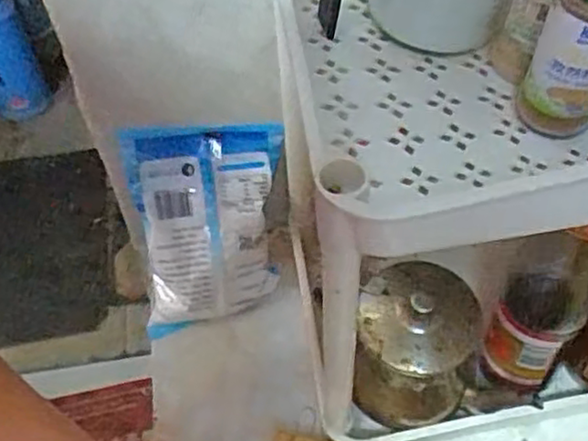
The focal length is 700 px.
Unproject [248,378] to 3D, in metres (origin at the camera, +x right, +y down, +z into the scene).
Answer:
(-0.034, 0.122, 0.549)

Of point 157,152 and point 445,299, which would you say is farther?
point 157,152

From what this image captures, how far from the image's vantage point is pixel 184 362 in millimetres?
567

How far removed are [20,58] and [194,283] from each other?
53.40 inches

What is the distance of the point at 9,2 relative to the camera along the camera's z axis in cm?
164.2

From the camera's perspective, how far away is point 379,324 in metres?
0.447

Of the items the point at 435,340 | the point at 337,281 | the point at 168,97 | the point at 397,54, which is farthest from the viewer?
the point at 168,97

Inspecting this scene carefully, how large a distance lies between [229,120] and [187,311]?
0.511 ft

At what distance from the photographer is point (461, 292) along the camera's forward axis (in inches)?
17.96

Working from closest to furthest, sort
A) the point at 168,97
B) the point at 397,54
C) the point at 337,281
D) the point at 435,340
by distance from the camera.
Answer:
the point at 337,281
the point at 397,54
the point at 435,340
the point at 168,97

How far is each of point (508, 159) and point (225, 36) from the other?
0.223m

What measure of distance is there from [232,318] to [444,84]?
0.972 ft

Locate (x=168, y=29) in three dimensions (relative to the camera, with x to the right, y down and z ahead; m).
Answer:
(-0.079, -0.122, 0.456)

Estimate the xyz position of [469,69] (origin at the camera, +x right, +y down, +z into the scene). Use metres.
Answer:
(0.096, -0.082, 0.371)

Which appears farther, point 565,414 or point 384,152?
point 565,414

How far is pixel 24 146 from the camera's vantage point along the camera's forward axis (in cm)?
177.1

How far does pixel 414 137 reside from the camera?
0.340 meters

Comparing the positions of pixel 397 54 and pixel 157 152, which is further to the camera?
pixel 157 152

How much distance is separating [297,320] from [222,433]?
107 mm

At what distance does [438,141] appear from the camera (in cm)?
33.8

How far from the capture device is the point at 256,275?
22.66 inches

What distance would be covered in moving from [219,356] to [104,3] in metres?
0.278

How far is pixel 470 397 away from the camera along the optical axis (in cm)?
47.8
